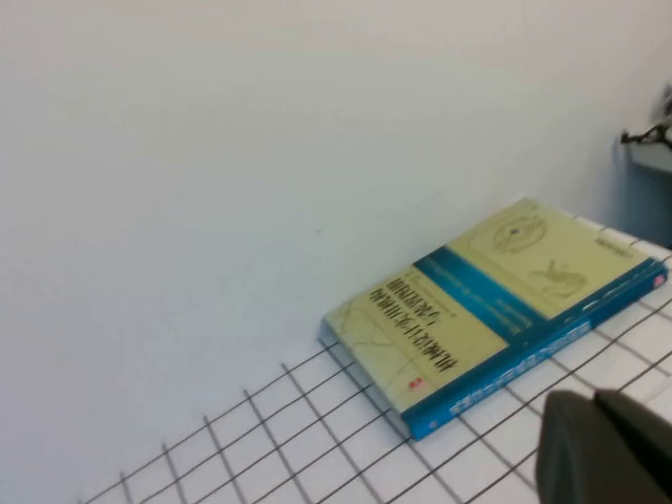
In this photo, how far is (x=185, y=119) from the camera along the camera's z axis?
0.503 meters

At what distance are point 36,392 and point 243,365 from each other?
0.190 meters

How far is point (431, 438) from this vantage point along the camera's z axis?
1.760 ft

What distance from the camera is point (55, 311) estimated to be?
531 millimetres

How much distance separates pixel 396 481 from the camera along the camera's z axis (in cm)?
51.6

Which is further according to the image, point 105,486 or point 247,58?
point 105,486

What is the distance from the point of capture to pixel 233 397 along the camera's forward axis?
2.184ft

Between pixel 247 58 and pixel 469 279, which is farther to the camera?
pixel 469 279

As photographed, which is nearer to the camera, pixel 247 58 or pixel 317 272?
pixel 247 58

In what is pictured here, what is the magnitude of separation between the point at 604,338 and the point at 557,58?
29.5 centimetres

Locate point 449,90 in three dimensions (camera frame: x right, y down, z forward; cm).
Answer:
(11.2, -16.8, 61.4)

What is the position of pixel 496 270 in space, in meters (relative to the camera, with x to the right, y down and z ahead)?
(0.163, 0.005, 0.639)

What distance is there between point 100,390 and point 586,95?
589mm

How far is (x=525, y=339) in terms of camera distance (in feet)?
1.818

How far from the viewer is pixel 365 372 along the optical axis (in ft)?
1.943

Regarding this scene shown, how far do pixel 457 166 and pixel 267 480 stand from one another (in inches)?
14.23

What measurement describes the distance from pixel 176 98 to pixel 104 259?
146mm

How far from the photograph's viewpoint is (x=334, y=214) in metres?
0.616

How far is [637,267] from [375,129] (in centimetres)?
27.0

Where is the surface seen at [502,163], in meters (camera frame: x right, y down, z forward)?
(0.183, -0.111, 0.692)

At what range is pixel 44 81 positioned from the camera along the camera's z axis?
44.5 centimetres
